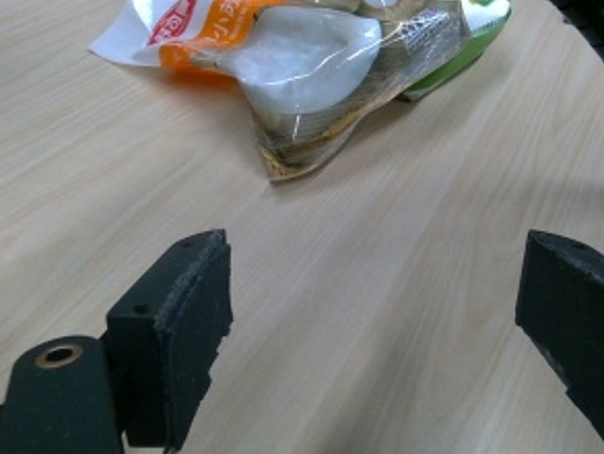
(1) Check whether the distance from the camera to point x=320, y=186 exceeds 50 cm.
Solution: Nope
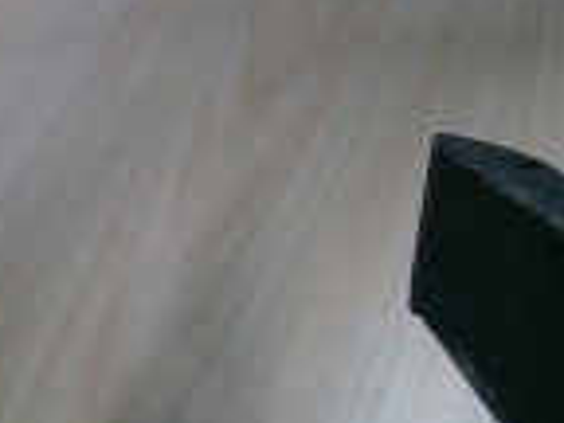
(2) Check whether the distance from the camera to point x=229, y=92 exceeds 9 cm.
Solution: Yep
